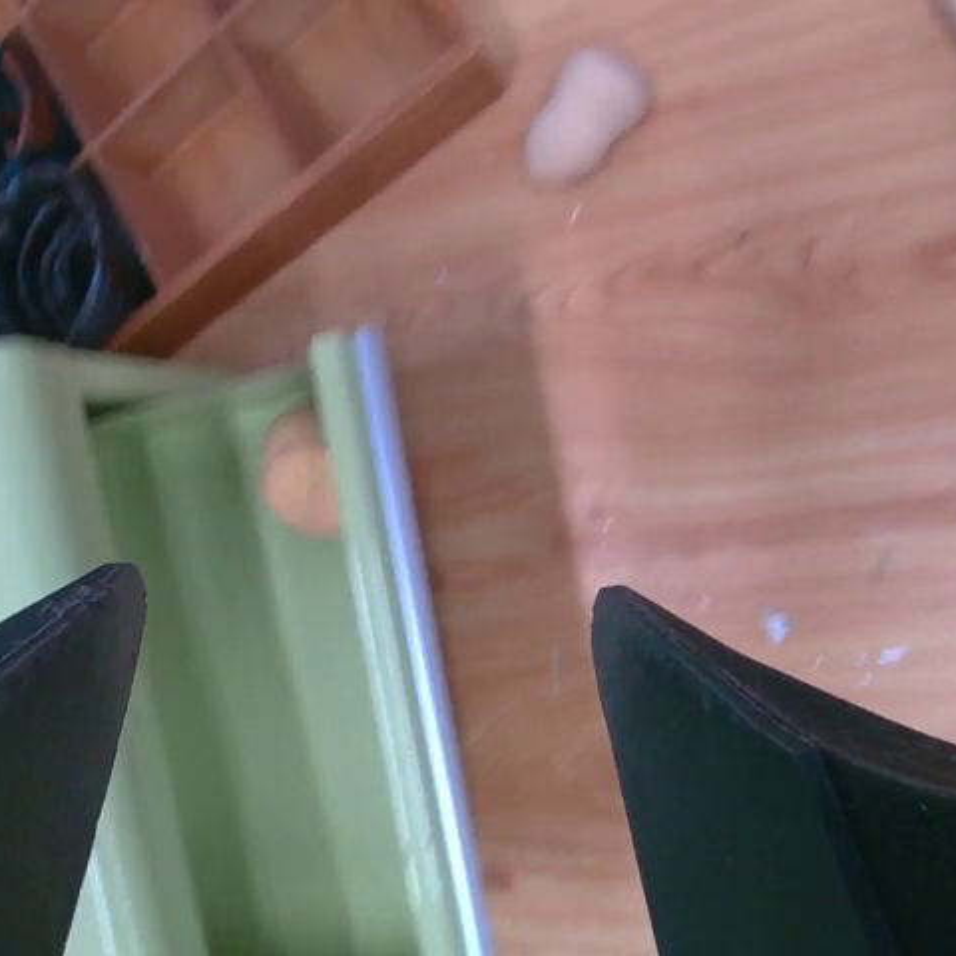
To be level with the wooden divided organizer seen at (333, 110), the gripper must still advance 0.319 metres.
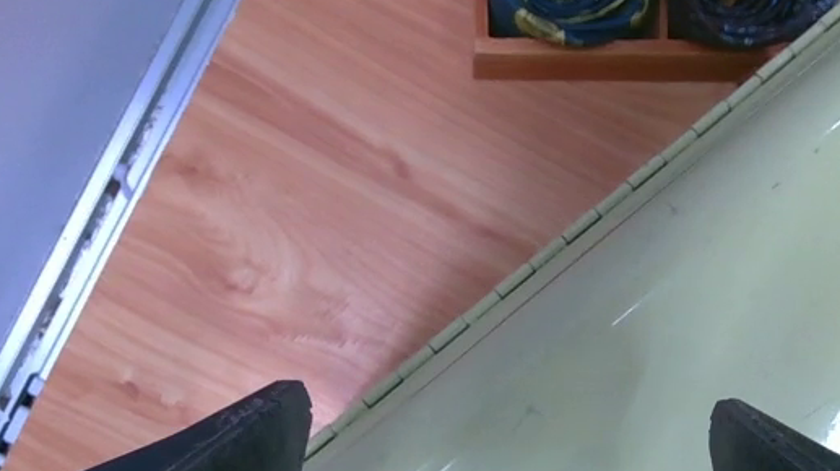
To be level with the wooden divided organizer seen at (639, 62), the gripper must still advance 0.235 metres.
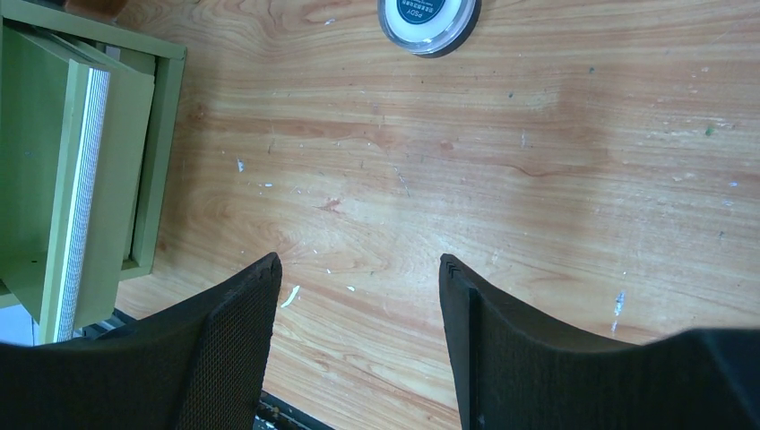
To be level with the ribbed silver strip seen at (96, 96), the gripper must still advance 0.151 metres.
